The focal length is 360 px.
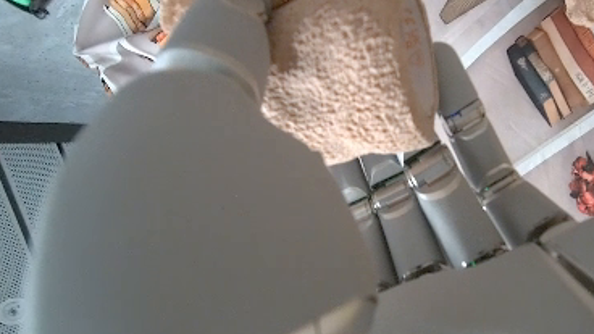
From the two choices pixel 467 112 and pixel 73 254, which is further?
pixel 467 112

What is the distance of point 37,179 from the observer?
151.5 centimetres

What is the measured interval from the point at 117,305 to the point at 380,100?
0.080 metres

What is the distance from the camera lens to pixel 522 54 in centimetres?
45.4

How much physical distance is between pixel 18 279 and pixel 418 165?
60.33 inches

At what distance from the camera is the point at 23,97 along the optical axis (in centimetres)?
146.2

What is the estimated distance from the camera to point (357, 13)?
0.329 feet

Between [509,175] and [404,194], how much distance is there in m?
0.038

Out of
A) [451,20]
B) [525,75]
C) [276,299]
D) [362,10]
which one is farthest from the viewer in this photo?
[451,20]

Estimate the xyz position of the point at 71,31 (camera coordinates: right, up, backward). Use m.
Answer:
(-0.660, 0.378, -1.282)

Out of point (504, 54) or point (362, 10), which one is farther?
point (504, 54)

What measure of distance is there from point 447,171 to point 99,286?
108 millimetres

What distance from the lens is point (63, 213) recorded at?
2.07 inches

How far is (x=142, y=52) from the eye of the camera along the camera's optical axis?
2.839 feet

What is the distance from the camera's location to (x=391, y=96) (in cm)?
10.1

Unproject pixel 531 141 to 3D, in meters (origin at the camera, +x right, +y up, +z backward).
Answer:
(0.337, 0.035, -0.460)

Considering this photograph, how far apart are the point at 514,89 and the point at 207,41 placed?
1.675 ft

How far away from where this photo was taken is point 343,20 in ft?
0.334

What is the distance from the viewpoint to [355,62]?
0.335ft

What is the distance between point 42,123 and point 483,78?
166.8 centimetres

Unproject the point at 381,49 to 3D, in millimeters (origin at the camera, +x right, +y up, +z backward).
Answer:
(24, 30, -98)

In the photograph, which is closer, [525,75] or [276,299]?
[276,299]

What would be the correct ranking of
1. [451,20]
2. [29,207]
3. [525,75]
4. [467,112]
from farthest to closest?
[29,207], [451,20], [525,75], [467,112]
